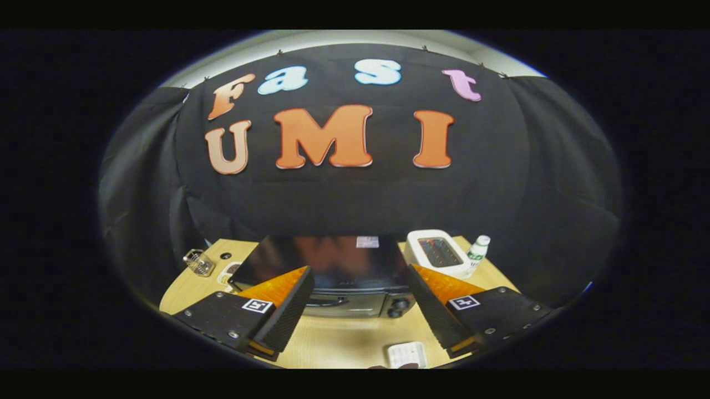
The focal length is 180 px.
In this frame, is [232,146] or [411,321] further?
[232,146]

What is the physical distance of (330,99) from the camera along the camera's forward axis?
1.869ft

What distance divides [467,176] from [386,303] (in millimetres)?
660

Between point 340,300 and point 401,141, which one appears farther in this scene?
point 401,141

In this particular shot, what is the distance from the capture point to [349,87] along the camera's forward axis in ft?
1.816

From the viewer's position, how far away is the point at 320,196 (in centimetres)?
72.1

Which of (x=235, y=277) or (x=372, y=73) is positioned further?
(x=372, y=73)

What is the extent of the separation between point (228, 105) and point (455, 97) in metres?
1.052

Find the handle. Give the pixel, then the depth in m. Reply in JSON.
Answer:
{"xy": [324, 302], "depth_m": 0.269}

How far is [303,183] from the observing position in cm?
70.6

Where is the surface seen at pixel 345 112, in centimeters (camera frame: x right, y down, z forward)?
(-5.2, -40.6, 59.2)

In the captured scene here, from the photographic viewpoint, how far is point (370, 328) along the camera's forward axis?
1.082 ft

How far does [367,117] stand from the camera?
599 mm

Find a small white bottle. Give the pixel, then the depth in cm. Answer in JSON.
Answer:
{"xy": [476, 254], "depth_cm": 40.4}

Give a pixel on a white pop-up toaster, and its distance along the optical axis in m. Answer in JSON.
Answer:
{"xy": [438, 254], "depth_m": 0.434}

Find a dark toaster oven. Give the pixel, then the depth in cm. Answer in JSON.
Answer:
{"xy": [333, 271], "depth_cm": 32.1}

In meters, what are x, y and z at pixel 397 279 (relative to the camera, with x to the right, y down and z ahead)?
(0.068, 0.149, 0.299)

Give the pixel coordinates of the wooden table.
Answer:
(333,343)

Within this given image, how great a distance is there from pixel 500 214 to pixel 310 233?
929mm

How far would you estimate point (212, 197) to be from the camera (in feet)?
2.473

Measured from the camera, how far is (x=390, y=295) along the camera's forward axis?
266 millimetres

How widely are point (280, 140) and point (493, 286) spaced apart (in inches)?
39.19
